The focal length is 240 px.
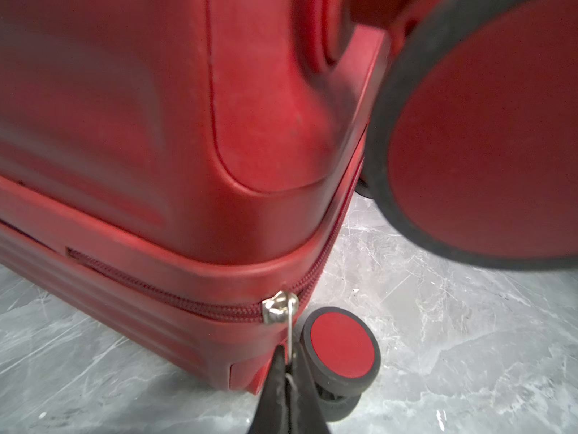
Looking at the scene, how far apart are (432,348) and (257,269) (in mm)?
229

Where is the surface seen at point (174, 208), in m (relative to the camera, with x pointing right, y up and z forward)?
(-0.032, 0.002, 0.067)

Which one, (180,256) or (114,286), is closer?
(180,256)

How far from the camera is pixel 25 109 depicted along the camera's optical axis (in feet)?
0.217

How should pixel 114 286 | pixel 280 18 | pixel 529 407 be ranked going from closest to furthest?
1. pixel 280 18
2. pixel 114 286
3. pixel 529 407

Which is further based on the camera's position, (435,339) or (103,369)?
(435,339)

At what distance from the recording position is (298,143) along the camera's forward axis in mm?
63

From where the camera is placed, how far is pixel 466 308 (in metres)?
0.266

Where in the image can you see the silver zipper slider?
[280,306]

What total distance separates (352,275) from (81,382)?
0.246 m

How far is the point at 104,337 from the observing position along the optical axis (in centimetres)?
19.2

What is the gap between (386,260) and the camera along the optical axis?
30.2 centimetres

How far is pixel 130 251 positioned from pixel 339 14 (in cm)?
8.7

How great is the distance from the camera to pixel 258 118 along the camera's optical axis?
5.5 cm

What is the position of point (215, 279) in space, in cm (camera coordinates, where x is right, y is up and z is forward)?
(-2.4, -1.9, 7.8)

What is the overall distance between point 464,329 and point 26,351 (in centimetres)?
37.9

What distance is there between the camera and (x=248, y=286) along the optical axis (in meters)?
0.083

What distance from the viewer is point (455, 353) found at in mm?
225
